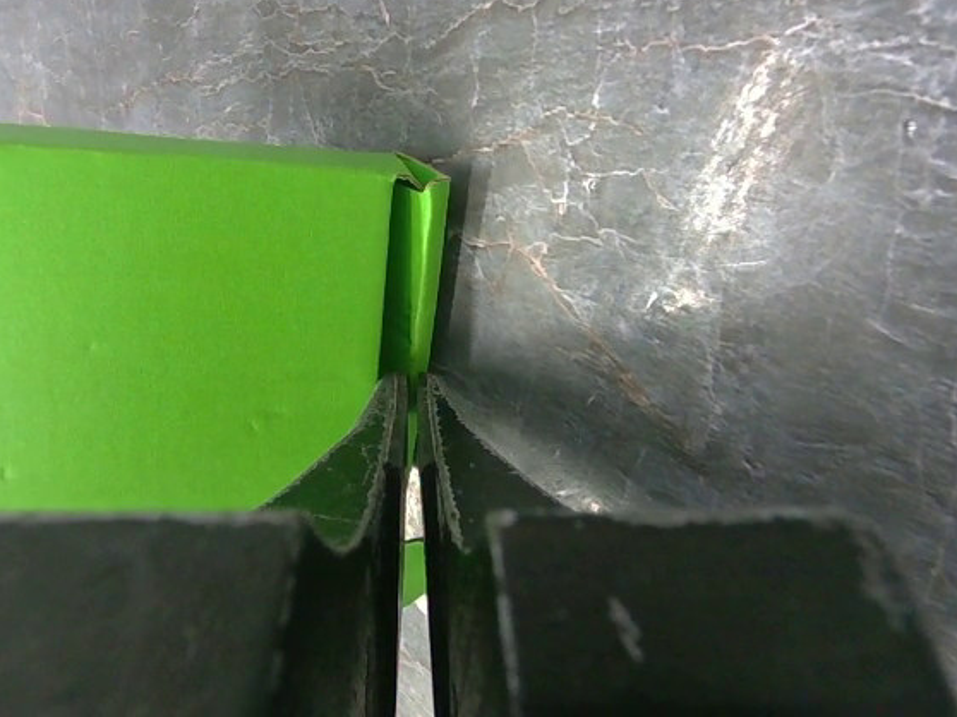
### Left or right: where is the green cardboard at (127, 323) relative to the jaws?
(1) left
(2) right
(1)

